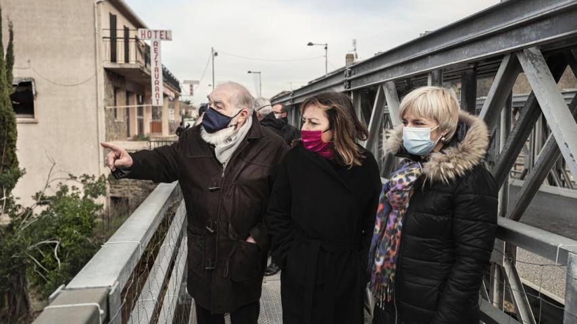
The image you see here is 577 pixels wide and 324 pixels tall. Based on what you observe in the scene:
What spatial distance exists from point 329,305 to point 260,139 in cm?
101

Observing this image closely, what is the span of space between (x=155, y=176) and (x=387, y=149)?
135cm

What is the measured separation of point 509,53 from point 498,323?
1.29 metres

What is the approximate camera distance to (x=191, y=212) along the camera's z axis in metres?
2.61

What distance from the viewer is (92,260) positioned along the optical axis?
142 cm

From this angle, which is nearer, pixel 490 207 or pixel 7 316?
pixel 490 207

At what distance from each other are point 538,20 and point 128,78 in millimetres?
20234

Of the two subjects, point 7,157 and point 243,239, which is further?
point 7,157

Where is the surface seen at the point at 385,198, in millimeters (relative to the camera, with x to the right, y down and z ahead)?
(469, 177, 2189)

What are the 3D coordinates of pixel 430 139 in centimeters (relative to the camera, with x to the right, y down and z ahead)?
(64, -10, 204)

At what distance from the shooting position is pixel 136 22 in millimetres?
21359

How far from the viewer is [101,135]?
1672 centimetres

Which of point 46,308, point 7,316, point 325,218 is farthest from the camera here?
point 7,316

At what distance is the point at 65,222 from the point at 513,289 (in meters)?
12.3

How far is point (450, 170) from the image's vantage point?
1.86 metres

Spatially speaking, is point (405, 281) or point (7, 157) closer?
point (405, 281)

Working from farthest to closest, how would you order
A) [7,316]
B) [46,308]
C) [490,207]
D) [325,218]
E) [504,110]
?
[7,316] > [504,110] > [325,218] > [490,207] > [46,308]

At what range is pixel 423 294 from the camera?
6.40ft

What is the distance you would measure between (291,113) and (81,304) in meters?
9.01

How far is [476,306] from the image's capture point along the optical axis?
6.31ft

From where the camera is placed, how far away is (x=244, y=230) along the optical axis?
2525 mm

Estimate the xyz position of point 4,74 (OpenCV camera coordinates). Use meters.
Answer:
(-7.95, -2.44, 12.66)

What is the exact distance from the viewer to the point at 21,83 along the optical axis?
54.3 feet
